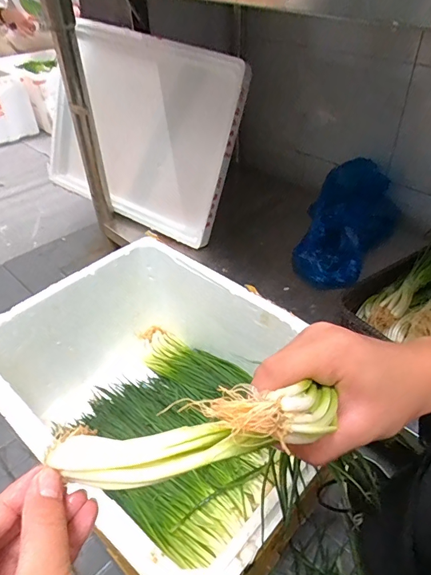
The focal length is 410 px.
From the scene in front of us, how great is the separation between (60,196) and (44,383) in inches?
38.94

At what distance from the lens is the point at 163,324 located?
1.028m

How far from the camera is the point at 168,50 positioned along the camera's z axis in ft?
3.197

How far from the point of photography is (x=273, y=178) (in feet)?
4.326

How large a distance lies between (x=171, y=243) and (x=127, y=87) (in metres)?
0.387

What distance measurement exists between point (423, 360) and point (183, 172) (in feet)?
2.943

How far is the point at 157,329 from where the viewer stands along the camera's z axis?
1044mm

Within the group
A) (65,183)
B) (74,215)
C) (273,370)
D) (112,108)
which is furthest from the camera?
(74,215)

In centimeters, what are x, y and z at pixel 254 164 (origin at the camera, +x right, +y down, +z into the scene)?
(12.6, -38.6, 132.0)

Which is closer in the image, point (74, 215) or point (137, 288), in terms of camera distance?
point (137, 288)

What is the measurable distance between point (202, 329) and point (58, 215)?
0.934 metres

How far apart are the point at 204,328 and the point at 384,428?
666 mm

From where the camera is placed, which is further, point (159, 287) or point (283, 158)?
point (283, 158)

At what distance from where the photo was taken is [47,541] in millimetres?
200

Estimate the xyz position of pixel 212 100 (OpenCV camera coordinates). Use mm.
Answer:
(-4, -417, 951)

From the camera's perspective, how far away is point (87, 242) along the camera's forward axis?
1.394 meters

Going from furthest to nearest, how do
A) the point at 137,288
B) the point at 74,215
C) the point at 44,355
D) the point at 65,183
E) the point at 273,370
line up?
the point at 74,215, the point at 65,183, the point at 137,288, the point at 44,355, the point at 273,370

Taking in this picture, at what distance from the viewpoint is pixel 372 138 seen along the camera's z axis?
1.186m

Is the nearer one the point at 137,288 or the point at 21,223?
the point at 137,288

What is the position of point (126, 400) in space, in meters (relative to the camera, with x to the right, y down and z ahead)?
(-0.197, 0.252, 0.901)

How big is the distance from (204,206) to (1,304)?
2.147 ft

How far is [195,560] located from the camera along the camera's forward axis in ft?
2.100

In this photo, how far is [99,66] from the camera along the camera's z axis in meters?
1.045
